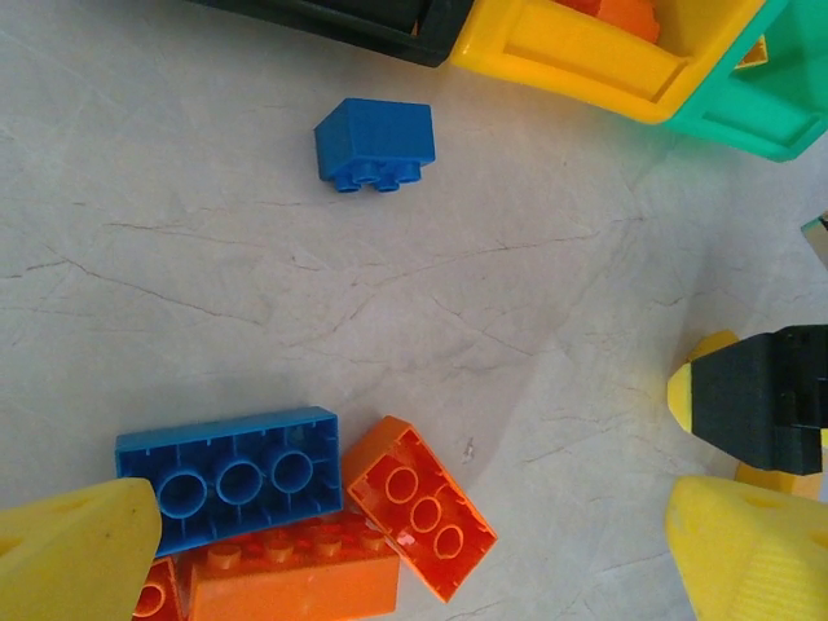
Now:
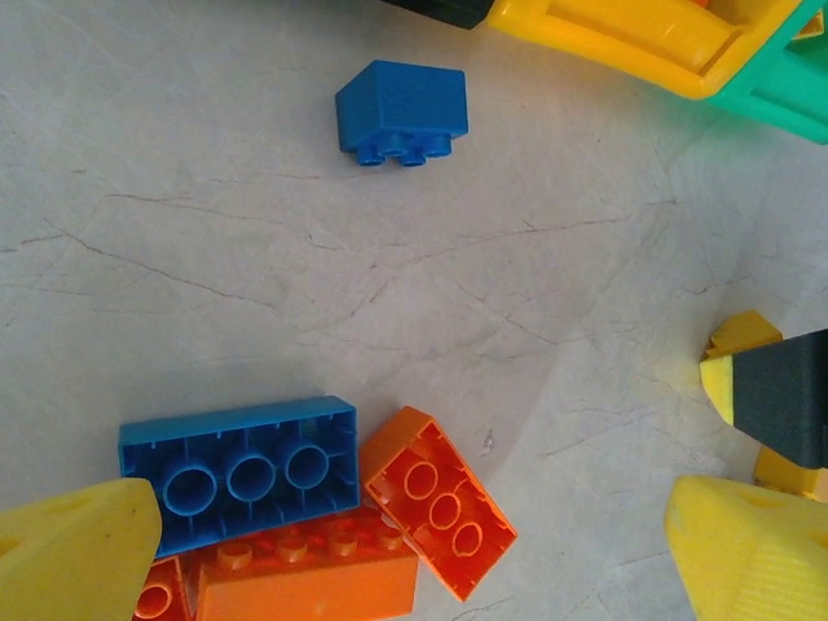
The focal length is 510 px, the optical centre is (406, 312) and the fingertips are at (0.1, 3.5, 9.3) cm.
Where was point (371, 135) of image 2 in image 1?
[346, 165]
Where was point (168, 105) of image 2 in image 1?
[161, 142]
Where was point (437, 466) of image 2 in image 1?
[417, 471]
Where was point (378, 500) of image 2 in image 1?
[361, 503]
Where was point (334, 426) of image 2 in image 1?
[318, 433]
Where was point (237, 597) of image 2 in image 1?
[227, 595]
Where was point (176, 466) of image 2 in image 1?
[169, 472]
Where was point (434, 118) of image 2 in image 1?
[403, 148]
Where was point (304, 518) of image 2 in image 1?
[290, 521]
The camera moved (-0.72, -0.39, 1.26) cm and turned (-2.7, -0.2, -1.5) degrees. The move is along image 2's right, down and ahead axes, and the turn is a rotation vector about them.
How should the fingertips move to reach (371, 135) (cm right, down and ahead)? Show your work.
In image 1: (346, 165)
Lens distortion: small
With the camera's turn undone = (346, 165) rotated by (2.7, 0.2, 1.5) degrees = (351, 137)
Disparity in x = 351 − 371 = -20 px
Pixels from centre = 351 − 406 = -55 px
Depth = (focal length × move right − pixels from centre × move ahead) ÷ disparity = (510 × (-0.72) − (-55) × 1.26) ÷ (-20) = (-367.2 − (-69.3)) ÷ (-20) = -297.9 ÷ (-20) = 14.9 cm
Right of the camera = (x − centre x) × depth ÷ focal length = (371 − 406) × 14.9 ÷ 510 = -1.0 cm
Down from the camera = (y − centre y) × depth ÷ focal length = (135 − 312) × 14.9 ÷ 510 = -5.2 cm
From the fingertips = (right, down, depth) − fingertips = (-1.0, -5.2, 14.9) − (0.1, 3.5, 9.3) = (-1.1, -8.7, 5.6) cm
Would closing now pinch that exact spot? no
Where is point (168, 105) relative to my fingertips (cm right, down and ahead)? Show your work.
In image 1: (161, 142)
Lens distortion: small
With the camera's turn undone = (161, 142) rotated by (2.7, 0.2, 1.5) degrees = (164, 109)
Disparity in x = 164 − 168 = -4 px, too small to triangulate
Depth ≈ 14.6 cm
Right of the camera = (x − centre x) × depth ÷ focal length = (168 − 406) × 14.6 ÷ 510 = -6.8 cm
Down from the camera = (y − centre y) × depth ÷ focal length = (105 − 312) × 14.6 ÷ 510 = -5.9 cm
From the fingertips = (right, down, depth) − fingertips = (-6.8, -5.9, 14.6) − (0.1, 3.5, 9.3) = (-6.9, -9.4, 5.3) cm
Would closing now pinch that exact spot? no
